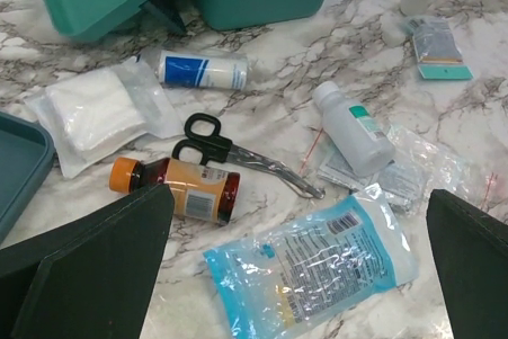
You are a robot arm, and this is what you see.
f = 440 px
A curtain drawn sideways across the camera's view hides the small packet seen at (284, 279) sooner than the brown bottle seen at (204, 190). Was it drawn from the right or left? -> Right.
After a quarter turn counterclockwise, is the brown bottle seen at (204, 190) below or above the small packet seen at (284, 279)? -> Below.
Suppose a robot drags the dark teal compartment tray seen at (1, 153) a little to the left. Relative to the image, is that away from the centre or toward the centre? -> Away from the centre.
